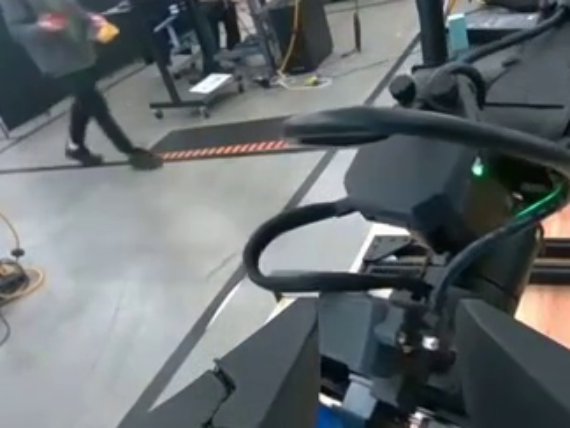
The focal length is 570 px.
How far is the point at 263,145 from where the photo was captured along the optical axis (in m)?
3.44

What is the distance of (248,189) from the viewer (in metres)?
3.01

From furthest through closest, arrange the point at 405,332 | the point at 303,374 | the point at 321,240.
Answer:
the point at 321,240, the point at 405,332, the point at 303,374

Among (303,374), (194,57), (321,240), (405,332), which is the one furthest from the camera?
(194,57)

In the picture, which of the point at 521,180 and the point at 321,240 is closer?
the point at 521,180

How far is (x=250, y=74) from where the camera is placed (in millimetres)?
4410

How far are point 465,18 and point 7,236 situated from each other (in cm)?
302.5

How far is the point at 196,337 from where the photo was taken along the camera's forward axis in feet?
6.98

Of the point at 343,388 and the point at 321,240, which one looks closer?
the point at 343,388

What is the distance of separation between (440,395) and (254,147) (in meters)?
3.23

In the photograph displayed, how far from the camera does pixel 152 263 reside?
267.7cm

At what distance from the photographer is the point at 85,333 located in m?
2.38

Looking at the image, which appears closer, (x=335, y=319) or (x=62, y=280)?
(x=335, y=319)

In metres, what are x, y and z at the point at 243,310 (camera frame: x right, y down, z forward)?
(-0.149, 0.365, 2.169)

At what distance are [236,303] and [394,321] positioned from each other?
6.608 ft

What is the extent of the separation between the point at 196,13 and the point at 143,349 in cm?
289.0

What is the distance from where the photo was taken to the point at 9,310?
2720mm

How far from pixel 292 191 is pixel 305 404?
2762mm

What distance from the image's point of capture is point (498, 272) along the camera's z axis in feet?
0.94

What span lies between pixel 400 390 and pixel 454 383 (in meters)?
0.03

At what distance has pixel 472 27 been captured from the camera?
1.04m

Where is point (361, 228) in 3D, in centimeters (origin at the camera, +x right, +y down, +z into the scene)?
(32.8, 5.9, 238.9)

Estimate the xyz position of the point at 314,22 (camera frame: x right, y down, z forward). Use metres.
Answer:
(0.234, -1.467, 4.373)
